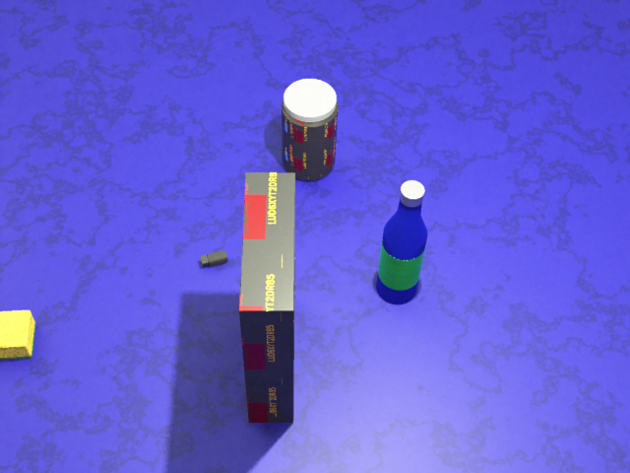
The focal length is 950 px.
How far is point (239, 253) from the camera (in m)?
1.427
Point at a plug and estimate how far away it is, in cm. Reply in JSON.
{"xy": [214, 258], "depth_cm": 140.0}
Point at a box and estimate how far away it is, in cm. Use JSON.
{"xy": [268, 296], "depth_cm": 104.5}
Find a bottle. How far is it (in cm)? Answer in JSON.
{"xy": [403, 247], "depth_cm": 126.5}
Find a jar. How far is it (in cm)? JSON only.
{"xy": [309, 129], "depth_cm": 140.6}
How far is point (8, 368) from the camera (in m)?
1.308
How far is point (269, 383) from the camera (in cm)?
117.5
